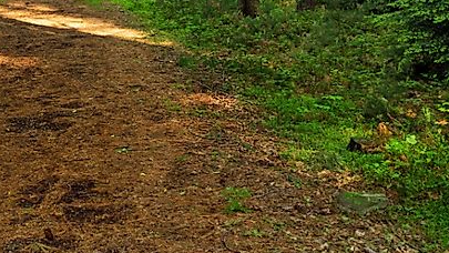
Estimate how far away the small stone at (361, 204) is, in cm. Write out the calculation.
Opposite edges: (335, 200), (387, 204)
True span ≈ 39.6 cm
Apparent span = √((387 − 335)² + (204 − 200)²) = 52 px
Focal length ≈ 620 px
Depth = focal length × true span / apparent span = 620 × 39.6 / 52 = 472.2 cm
